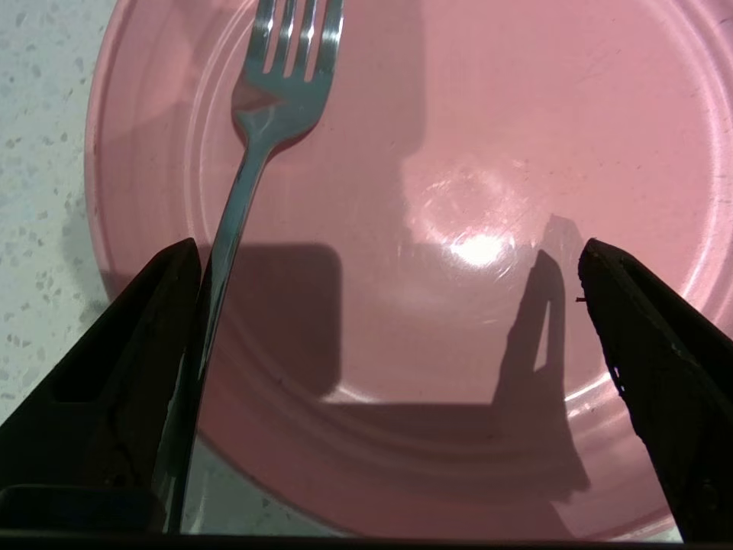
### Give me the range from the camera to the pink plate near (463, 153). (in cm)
13.7

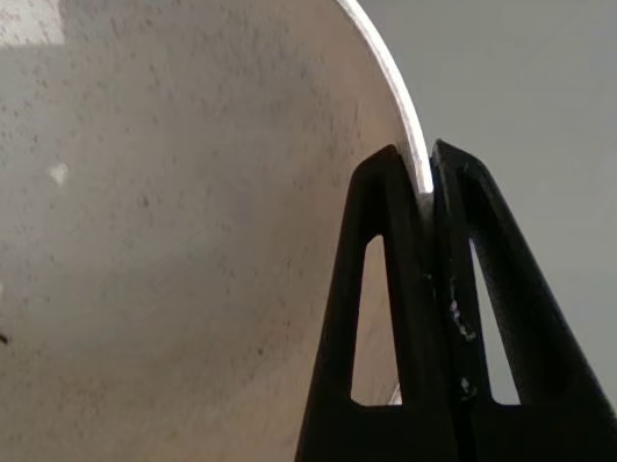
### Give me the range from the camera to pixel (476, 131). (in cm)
24.4

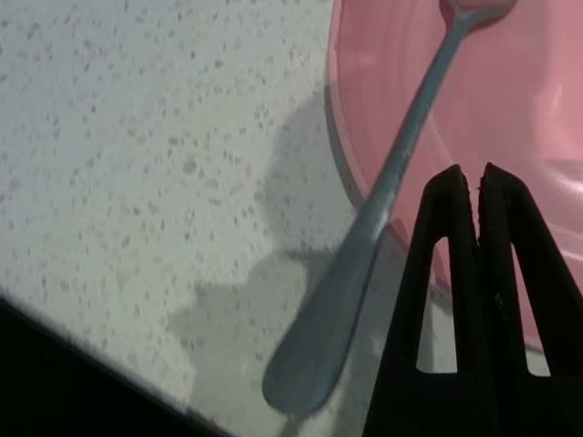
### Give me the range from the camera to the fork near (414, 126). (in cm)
18.9

